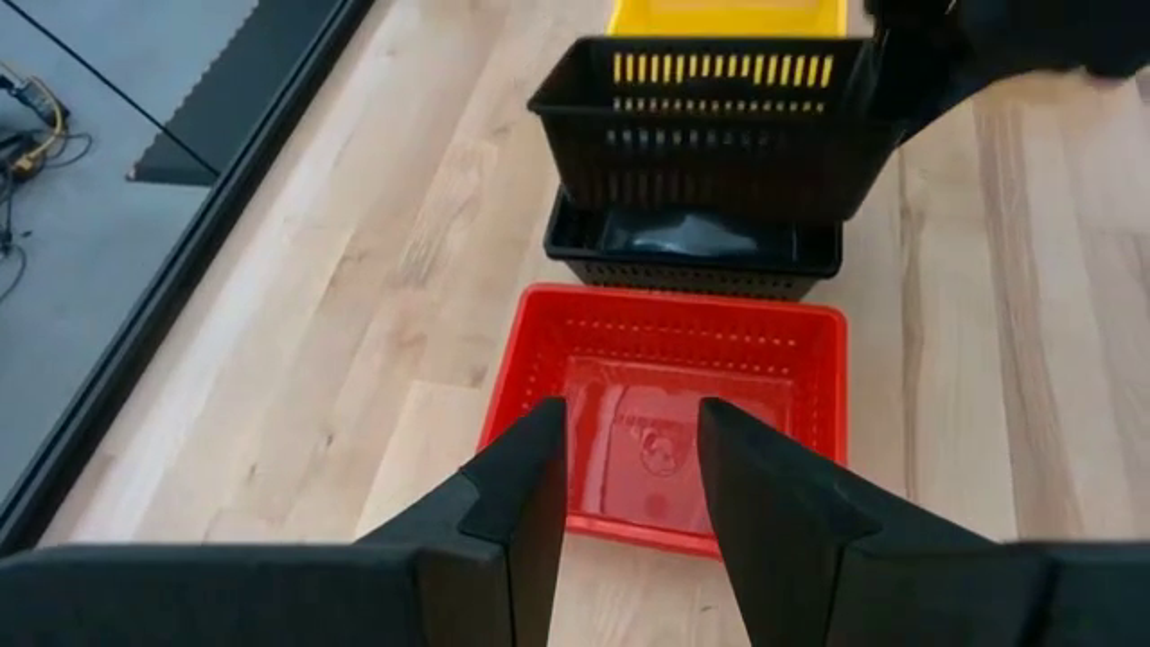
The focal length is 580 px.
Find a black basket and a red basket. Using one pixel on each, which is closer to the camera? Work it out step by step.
Black basket: at (712, 124), depth ≈ 25.7 cm
Red basket: at (629, 351), depth ≈ 31.6 cm
Depths: 25.7 < 31.6
Answer: black basket
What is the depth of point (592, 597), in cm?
28.2
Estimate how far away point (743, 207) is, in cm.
29.2
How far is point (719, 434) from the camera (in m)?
0.092
